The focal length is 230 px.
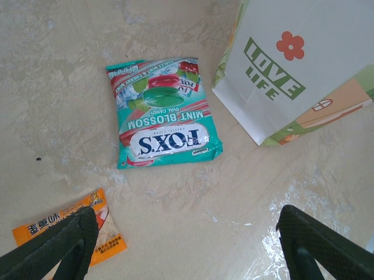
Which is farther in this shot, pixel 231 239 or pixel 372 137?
pixel 372 137

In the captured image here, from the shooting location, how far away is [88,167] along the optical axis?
289mm

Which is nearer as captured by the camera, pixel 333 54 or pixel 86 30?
pixel 333 54

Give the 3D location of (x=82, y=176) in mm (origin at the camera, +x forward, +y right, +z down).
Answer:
(285, -128, 48)

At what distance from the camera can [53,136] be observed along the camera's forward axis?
294mm

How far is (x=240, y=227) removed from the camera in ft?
0.953

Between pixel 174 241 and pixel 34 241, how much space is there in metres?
0.233

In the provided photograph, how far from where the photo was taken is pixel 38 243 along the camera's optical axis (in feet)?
0.212

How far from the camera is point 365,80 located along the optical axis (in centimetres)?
17.6

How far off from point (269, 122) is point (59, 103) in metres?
0.278

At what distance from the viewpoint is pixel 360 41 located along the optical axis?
0.153 metres

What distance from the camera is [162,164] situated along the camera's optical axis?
28.9 centimetres

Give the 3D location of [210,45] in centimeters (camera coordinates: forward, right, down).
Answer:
(36.7, 4.2, -15.1)

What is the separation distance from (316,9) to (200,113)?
0.542 feet

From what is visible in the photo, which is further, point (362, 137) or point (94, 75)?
point (362, 137)

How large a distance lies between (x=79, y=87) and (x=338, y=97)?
1.016ft

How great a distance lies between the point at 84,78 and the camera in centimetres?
32.3
